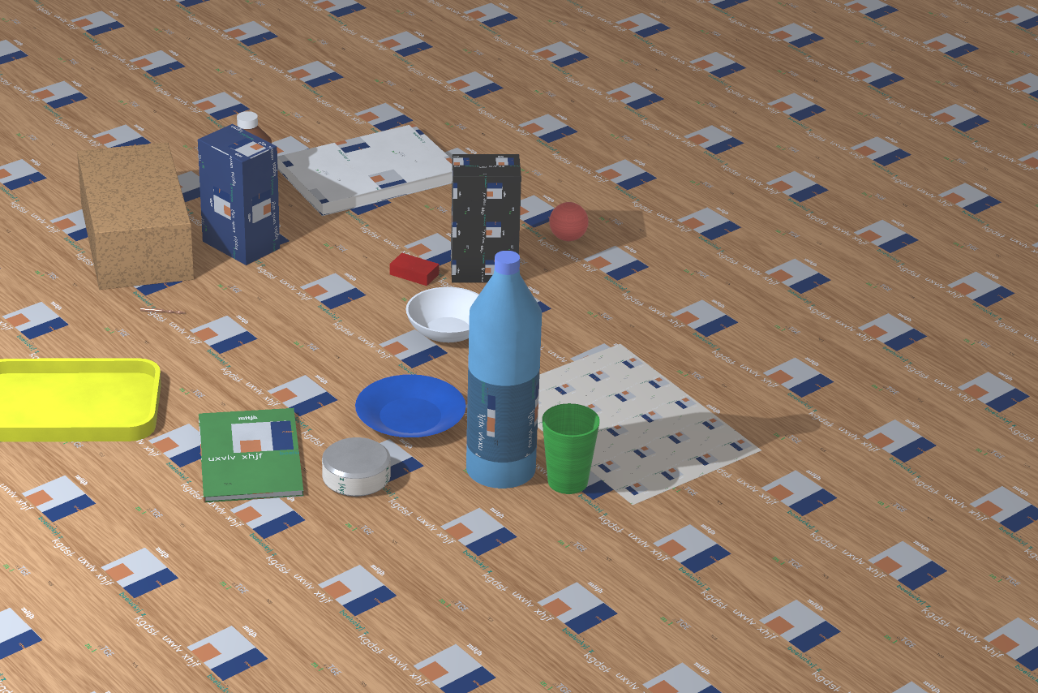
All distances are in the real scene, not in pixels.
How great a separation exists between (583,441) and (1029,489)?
1.886 ft

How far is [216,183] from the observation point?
3.47 metres

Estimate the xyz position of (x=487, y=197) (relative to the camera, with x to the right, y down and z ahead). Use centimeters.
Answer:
(-4.3, -20.5, 340.0)

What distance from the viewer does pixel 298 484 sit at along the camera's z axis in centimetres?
305.2

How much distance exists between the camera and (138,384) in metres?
3.24

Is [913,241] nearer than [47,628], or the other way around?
[47,628]

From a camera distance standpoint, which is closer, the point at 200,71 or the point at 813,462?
the point at 813,462

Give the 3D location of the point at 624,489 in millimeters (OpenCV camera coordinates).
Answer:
(132, 179, 3078)

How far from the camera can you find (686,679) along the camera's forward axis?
278.2 cm

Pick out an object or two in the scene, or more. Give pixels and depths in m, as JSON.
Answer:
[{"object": "book", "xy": [366, 169], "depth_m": 3.696}, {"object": "bowl", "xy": [442, 313], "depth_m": 3.393}]

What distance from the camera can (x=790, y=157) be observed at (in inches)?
149.88

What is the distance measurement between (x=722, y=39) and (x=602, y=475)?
4.154 ft

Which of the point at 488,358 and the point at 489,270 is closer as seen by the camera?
the point at 488,358

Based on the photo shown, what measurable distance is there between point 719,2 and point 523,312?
146.6 cm

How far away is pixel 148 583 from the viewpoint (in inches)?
114.05

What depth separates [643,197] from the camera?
3.69 metres

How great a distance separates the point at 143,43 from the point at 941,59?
1324 millimetres

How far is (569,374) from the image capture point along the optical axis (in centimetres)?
328.9
